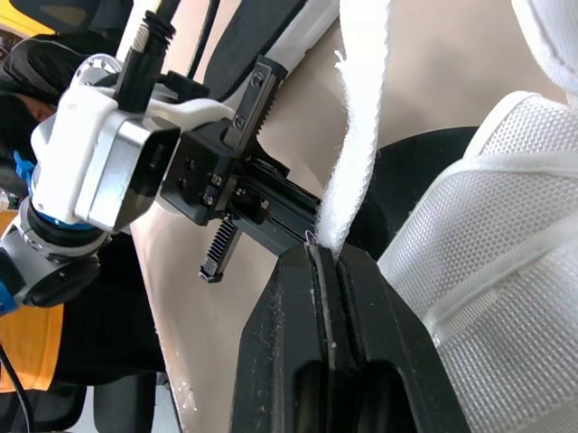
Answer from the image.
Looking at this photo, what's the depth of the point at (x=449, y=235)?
12.0 centimeters.
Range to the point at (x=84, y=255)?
29.2 centimeters.
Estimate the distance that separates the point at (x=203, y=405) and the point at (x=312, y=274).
24.4 centimeters.
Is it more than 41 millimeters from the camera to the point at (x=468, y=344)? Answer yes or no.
Yes.
